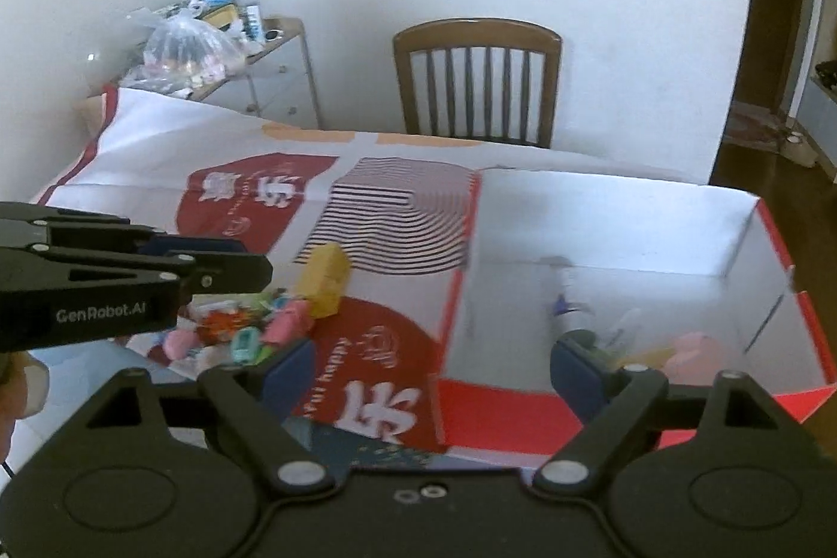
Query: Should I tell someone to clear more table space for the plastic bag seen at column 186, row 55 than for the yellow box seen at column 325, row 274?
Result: yes
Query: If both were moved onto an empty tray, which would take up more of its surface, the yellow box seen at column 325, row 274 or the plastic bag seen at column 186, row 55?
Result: the plastic bag
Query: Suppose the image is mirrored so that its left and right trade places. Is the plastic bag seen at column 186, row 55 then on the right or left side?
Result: right
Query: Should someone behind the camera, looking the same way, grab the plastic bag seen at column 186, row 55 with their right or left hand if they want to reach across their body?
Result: right
